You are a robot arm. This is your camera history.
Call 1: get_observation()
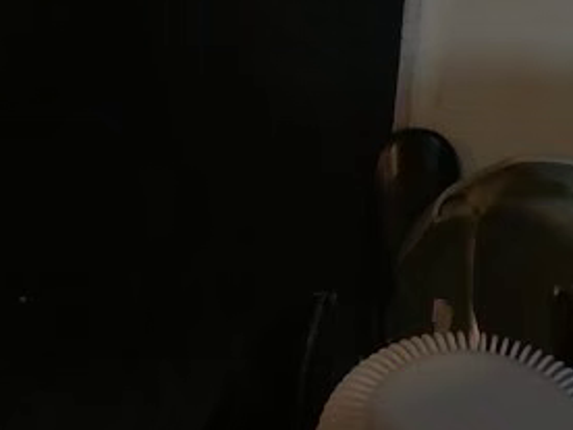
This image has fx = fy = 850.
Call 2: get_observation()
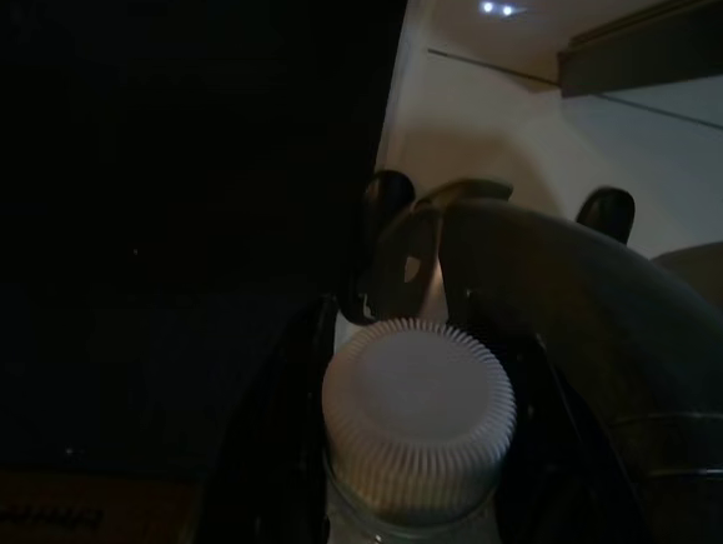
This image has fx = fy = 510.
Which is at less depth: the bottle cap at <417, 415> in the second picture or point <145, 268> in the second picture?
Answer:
the bottle cap at <417, 415> in the second picture
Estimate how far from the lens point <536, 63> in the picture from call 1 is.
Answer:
55.4 centimeters
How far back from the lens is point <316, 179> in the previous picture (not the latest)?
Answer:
57.0 centimeters
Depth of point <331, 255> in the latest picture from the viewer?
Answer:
57.3 centimeters
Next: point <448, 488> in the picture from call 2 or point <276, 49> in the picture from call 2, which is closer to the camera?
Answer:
point <448, 488> in the picture from call 2
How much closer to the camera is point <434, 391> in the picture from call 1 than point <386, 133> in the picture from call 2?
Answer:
47.6 centimeters
